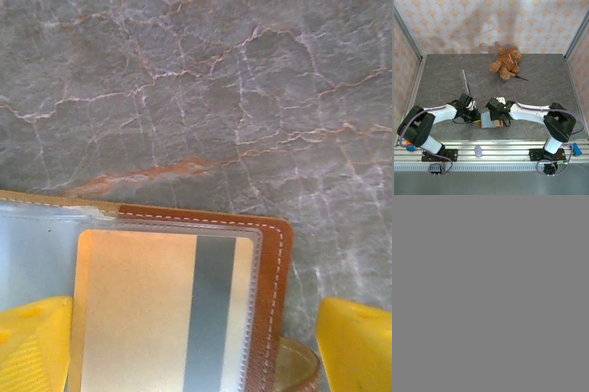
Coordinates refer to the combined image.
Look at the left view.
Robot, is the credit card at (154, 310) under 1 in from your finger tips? yep
